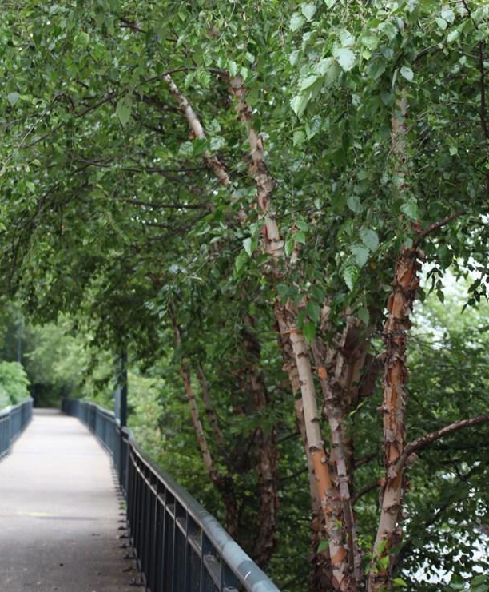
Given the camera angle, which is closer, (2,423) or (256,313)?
(256,313)

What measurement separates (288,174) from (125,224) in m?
3.14

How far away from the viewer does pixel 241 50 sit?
19.6 ft

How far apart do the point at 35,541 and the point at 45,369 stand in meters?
62.9

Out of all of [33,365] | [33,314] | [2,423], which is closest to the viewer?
[33,314]

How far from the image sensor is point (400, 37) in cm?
436

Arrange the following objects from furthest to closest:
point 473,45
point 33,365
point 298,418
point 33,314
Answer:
1. point 33,365
2. point 33,314
3. point 298,418
4. point 473,45

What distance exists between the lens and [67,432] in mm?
42183

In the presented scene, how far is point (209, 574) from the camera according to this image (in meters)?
5.03

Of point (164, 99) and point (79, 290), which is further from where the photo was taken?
point (79, 290)

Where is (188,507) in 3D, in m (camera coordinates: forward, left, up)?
(6.18, 0.33, -1.22)

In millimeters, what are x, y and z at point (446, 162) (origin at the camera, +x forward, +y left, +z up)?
(5348, -1008, 666)

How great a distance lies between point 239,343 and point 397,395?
5.87 feet

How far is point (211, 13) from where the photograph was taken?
539 centimetres

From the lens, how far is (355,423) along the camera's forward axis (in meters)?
7.52

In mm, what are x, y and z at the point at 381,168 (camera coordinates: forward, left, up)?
(5208, -666, 618)

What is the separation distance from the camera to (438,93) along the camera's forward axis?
581cm

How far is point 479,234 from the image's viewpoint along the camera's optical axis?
7.47 metres

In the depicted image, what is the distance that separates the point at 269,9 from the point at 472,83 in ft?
4.20

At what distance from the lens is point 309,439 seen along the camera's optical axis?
21.3 feet

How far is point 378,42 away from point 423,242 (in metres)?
2.11

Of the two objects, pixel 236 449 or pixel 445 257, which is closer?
pixel 445 257

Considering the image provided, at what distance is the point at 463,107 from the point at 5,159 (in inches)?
110
